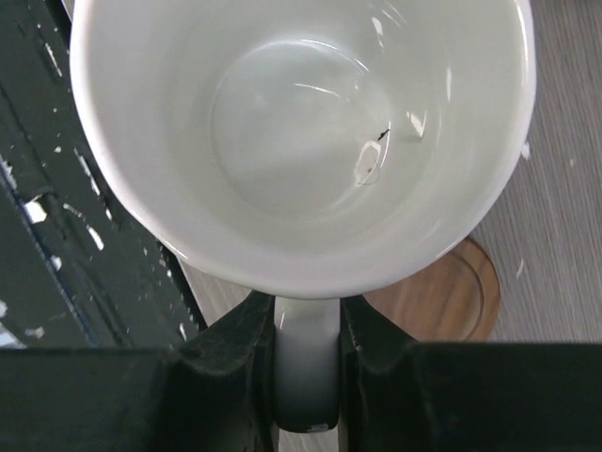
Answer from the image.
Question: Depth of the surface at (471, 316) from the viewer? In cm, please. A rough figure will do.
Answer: Around 22 centimetres

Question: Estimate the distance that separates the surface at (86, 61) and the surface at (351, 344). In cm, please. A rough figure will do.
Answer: Around 8 centimetres

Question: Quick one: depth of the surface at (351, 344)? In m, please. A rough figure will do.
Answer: Around 0.08 metres

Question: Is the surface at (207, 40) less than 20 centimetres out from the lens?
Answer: Yes

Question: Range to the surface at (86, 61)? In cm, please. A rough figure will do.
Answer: Around 8 centimetres

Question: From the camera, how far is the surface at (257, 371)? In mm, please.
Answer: Around 83 millimetres

